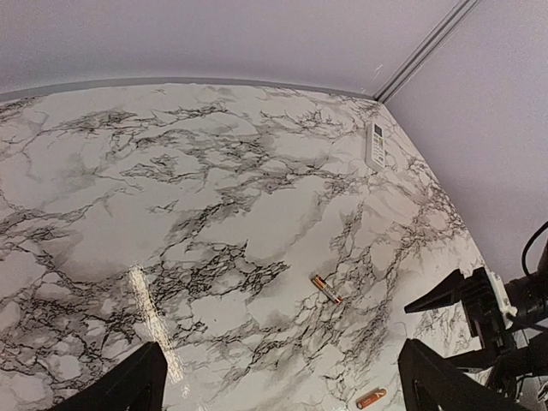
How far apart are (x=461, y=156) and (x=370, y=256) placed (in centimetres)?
48.3

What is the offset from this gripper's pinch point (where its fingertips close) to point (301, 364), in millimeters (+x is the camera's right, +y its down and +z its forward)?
(23, 108, 183)

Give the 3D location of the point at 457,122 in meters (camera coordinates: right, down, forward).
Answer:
(0.475, -0.239, 0.647)

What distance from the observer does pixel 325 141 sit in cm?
50.4

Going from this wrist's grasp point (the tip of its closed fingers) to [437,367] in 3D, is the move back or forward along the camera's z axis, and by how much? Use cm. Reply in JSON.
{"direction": "back", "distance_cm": 2.6}

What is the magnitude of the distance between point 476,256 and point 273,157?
1.836 ft

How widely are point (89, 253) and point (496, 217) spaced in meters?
0.833

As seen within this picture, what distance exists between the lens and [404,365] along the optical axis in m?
0.089

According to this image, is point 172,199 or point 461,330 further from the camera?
point 461,330

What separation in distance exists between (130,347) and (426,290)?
0.439 meters

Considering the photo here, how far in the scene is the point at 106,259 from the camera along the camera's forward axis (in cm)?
23.8

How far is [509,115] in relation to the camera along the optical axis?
53.2cm

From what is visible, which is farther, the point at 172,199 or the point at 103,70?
the point at 103,70

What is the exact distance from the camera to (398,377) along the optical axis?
32.0 cm

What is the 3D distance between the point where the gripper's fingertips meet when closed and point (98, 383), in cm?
6.1

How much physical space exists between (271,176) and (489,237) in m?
0.624

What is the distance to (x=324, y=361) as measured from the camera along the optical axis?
28.9cm

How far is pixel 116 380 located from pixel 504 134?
2.677 ft

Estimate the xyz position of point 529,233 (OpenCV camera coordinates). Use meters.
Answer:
(0.629, 0.055, 0.538)

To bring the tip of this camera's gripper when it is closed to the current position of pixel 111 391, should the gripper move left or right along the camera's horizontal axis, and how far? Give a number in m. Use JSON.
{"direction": "left", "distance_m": 0.047}

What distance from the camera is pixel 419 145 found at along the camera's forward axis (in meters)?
0.749

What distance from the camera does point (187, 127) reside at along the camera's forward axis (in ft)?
1.210

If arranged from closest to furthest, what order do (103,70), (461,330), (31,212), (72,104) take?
(31,212), (72,104), (103,70), (461,330)

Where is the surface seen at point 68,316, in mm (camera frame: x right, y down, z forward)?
(-185, 92, 195)

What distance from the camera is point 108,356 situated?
196mm

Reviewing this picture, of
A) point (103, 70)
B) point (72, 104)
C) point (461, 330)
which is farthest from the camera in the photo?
point (461, 330)
